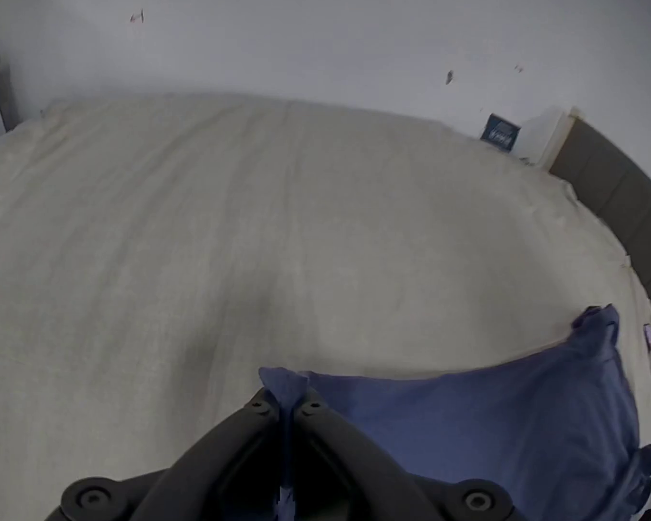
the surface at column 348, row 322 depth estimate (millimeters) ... 226
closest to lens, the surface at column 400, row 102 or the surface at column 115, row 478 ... surface at column 115, row 478
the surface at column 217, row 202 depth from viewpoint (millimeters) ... 290
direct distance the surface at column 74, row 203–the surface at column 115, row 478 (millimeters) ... 325
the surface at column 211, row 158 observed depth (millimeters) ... 355
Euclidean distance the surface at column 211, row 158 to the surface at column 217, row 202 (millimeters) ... 112
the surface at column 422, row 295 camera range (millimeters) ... 266
